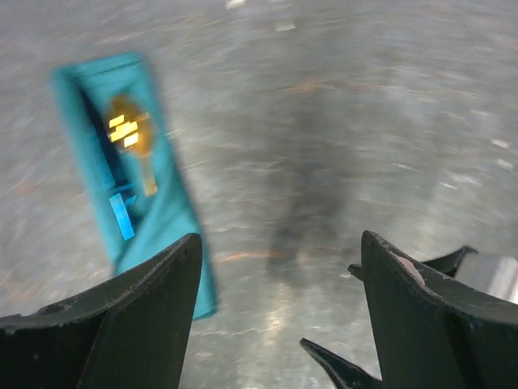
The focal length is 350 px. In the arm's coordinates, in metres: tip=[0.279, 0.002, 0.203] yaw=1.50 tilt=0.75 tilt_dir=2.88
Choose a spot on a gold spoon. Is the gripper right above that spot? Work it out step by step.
Gold spoon: pixel (129, 126)
Going straight down, the gripper lands at: (246, 185)
Error right in the picture ≈ -0.099 m
Error up in the picture ≈ 0.056 m
Picture right, in the arm's axes = (cos(yaw), sin(yaw)) = (cos(1.50), sin(1.50)) = (0.071, 0.997)
Picture up, in the arm's axes = (-sin(yaw), cos(yaw)) = (-0.997, 0.071)
Move = error right · picture right + error up · picture up = -0.099 · (0.071, 0.997) + 0.056 · (-0.997, 0.071) = (-0.063, -0.095) m
Target = tip + move = (0.279, 0.002) + (-0.063, -0.095) = (0.216, -0.093) m
Distance to move = √((-0.063)² + (-0.095)²) = 0.114 m
Lined up (within 0.02 m)? 0.114 ≥ 0.02, so no
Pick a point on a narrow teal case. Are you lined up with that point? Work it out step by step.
Narrow teal case: pixel (144, 222)
Going straight down, the gripper lands at: (246, 185)
Error right in the picture ≈ -0.092 m
Error up in the picture ≈ -0.028 m
Picture right, in the arm's axes = (cos(yaw), sin(yaw)) = (cos(1.50), sin(1.50)) = (0.071, 0.997)
Picture up, in the arm's axes = (-sin(yaw), cos(yaw)) = (-0.997, 0.071)
Move = error right · picture right + error up · picture up = -0.092 · (0.071, 0.997) + (-0.028) · (-0.997, 0.071) = (0.021, -0.094) m
Target = tip + move = (0.279, 0.002) + (0.021, -0.094) = (0.300, -0.092) m
Distance to move = √(0.021² + (-0.094)²) = 0.096 m
Lined up (within 0.02 m)? 0.096 ≥ 0.02, so no
